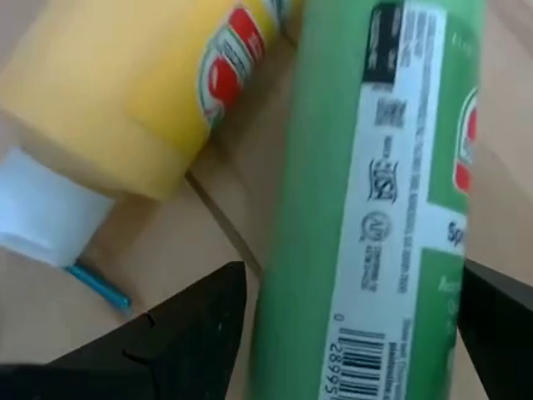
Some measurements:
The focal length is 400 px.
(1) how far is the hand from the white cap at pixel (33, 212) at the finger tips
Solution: It measures 84 millimetres.
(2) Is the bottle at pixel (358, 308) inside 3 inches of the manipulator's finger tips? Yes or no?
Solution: Yes.
